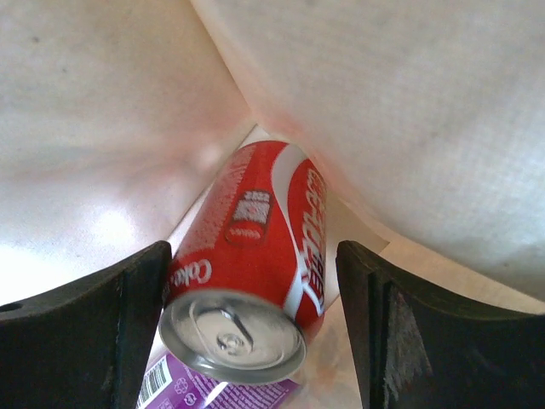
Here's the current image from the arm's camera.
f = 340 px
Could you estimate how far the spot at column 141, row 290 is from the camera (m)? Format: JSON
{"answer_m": 0.111}
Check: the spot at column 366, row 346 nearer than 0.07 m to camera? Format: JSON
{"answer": false}
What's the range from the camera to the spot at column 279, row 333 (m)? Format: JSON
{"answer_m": 0.117}
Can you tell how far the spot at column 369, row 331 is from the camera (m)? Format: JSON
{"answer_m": 0.105}
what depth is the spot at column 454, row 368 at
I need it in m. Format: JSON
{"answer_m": 0.062}
